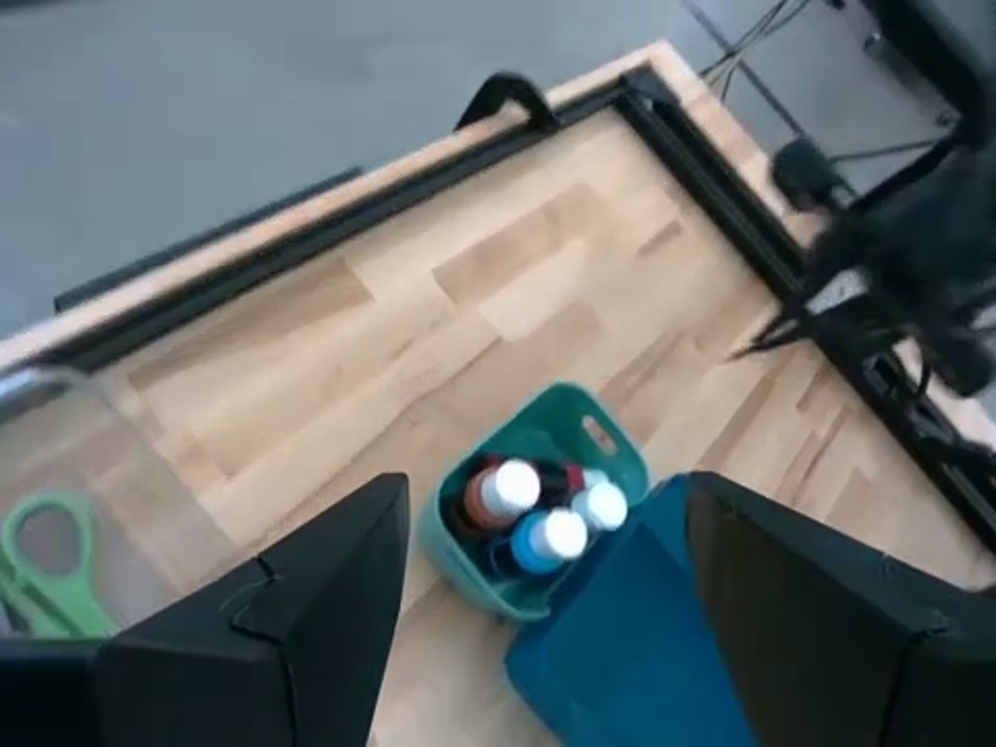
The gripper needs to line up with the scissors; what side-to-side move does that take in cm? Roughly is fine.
Left 23 cm
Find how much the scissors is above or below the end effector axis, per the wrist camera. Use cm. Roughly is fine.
Down 16 cm
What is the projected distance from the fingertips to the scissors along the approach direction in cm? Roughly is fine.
18 cm
